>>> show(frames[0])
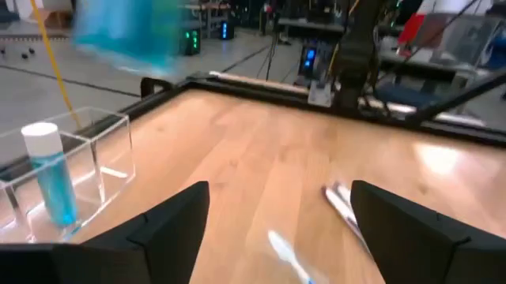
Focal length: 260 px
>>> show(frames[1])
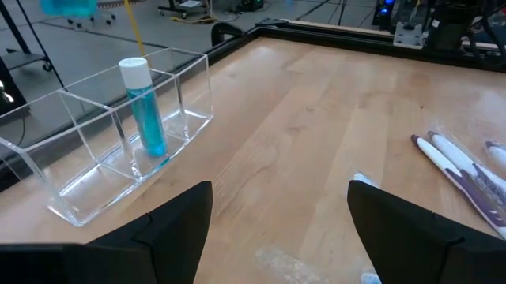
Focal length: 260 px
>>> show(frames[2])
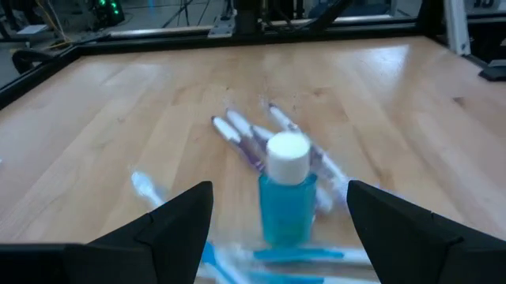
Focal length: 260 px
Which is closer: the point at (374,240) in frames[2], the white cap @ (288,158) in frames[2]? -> point at (374,240) in frames[2]
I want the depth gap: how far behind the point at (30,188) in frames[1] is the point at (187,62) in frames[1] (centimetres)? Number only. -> 18.6
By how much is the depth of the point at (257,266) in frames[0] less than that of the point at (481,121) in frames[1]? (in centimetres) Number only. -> 9.0
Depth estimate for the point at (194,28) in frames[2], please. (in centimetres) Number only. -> 58.1
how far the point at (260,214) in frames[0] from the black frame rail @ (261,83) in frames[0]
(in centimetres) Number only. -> 46.1
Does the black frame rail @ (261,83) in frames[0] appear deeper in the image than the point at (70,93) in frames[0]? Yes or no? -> No
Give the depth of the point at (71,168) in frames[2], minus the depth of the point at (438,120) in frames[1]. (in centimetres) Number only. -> -4.9
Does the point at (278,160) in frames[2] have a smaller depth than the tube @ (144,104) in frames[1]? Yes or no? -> Yes
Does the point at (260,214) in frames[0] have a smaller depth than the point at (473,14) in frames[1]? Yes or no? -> Yes
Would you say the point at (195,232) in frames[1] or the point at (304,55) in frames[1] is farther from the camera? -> point at (304,55) in frames[1]
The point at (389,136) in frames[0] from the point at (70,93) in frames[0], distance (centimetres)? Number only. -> 303.3
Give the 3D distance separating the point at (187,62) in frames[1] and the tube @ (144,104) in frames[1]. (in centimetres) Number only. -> 21.5
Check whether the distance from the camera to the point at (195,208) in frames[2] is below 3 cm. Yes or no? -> No
